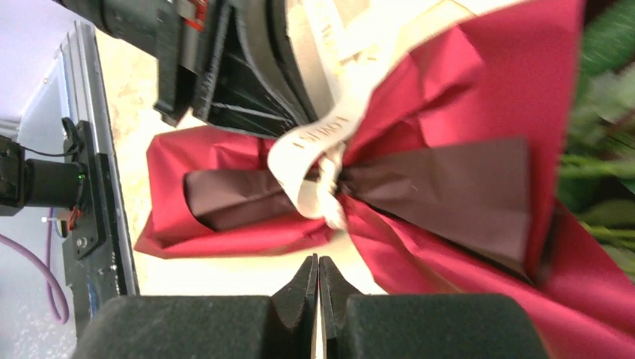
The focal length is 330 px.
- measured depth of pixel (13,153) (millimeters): 386
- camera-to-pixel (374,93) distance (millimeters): 173
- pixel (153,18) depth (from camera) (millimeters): 155
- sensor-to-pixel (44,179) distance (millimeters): 410
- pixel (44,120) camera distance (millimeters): 594
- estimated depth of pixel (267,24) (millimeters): 166
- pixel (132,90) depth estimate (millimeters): 431
